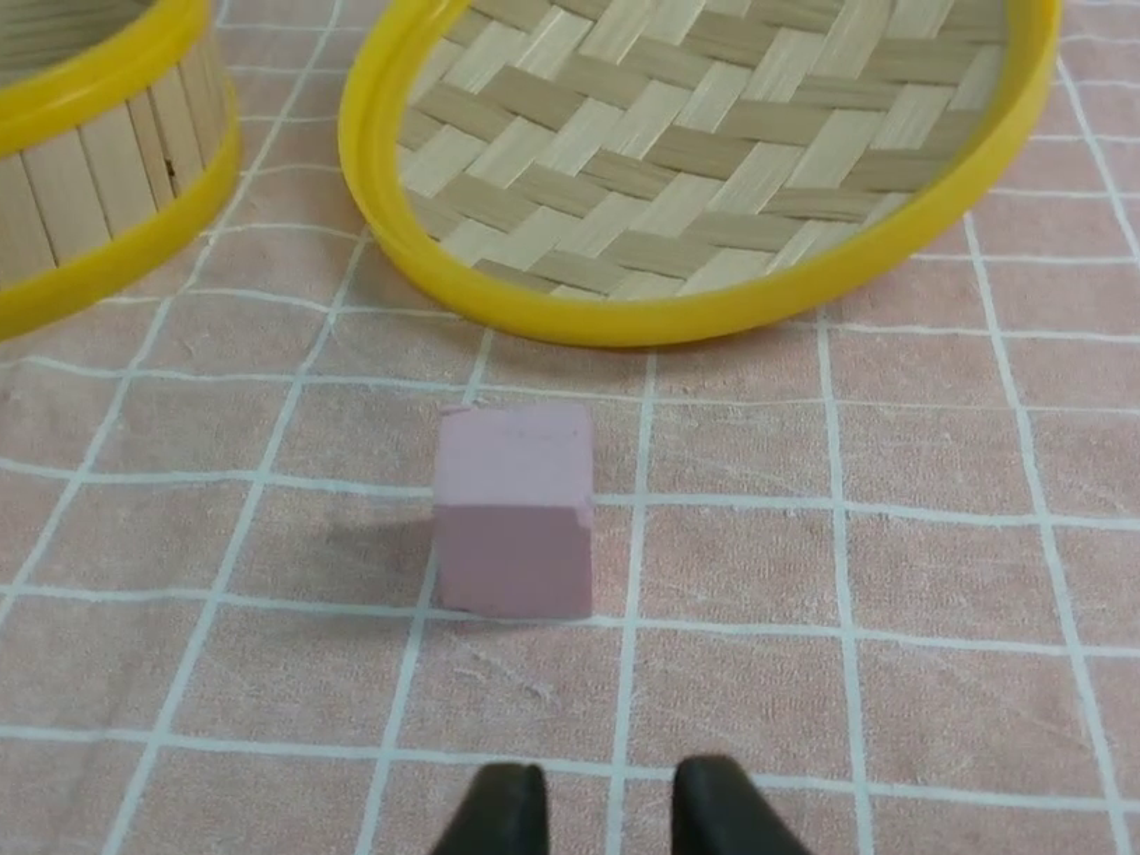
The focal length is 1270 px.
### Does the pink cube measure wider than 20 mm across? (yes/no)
yes

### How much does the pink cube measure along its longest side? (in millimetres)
47

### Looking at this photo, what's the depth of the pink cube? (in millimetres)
278

